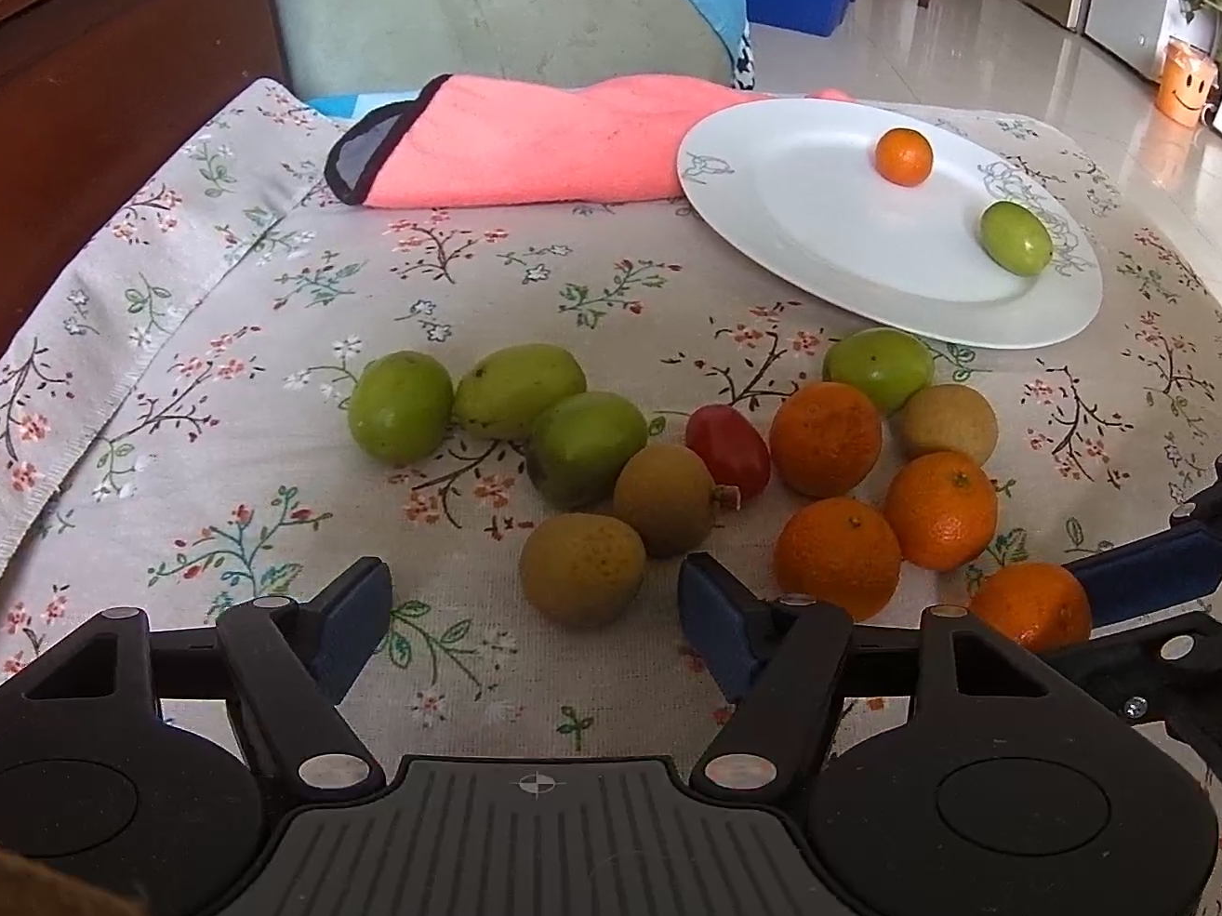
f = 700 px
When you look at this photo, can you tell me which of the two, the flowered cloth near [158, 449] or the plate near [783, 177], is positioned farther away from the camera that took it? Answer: Comparing the plate near [783, 177] and the flowered cloth near [158, 449], the more distant object is the plate.
